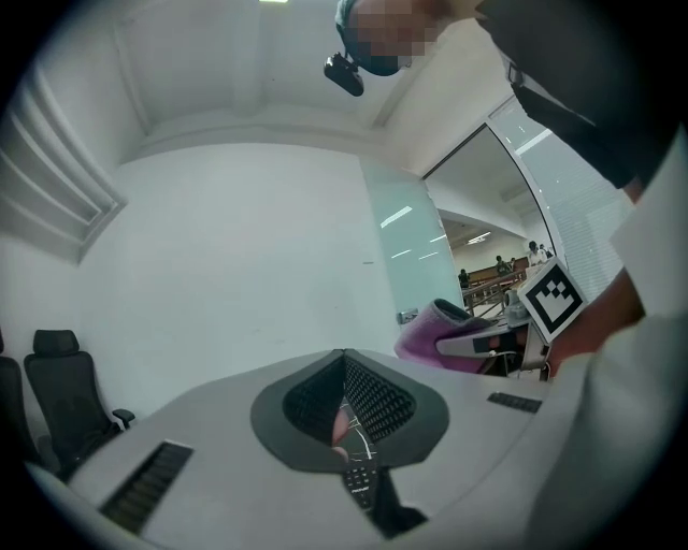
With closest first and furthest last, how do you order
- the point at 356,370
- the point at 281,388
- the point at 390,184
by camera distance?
the point at 281,388 → the point at 356,370 → the point at 390,184

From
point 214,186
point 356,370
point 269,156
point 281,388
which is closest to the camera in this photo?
point 281,388

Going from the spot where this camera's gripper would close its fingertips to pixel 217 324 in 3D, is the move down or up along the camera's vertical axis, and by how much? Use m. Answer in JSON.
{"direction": "down", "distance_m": 0.216}

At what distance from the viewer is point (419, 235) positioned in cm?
136.1

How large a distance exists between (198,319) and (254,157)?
1201 mm

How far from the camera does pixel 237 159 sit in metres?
0.957

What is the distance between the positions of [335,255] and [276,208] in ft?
1.628

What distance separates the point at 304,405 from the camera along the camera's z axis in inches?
2.64

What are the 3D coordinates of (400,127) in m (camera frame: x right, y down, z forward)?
(0.676, -1.688, 1.440)

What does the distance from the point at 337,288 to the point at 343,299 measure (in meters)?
0.078

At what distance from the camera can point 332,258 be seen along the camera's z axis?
1.042 metres

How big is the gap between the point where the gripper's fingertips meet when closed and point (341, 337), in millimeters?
883

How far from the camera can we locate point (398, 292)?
1.089m

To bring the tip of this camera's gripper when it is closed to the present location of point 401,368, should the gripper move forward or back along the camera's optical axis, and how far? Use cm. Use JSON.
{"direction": "back", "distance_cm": 3.3}

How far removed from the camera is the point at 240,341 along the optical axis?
723 millimetres

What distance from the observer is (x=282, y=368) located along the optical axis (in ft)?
0.259

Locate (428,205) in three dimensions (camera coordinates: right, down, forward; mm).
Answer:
(946, -738, 1582)

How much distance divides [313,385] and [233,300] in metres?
0.888

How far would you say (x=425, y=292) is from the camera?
1178 mm

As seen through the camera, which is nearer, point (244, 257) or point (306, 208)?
point (244, 257)

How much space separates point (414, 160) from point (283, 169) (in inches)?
66.79

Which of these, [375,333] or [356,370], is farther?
[375,333]

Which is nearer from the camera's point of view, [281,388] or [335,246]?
[281,388]

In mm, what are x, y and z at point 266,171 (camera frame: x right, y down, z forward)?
(-561, -754, 1024)

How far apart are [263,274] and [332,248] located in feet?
1.505

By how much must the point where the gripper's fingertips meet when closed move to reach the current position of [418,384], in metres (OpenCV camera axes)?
(0.027, -0.002, -0.048)

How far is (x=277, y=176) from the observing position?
104.9 cm
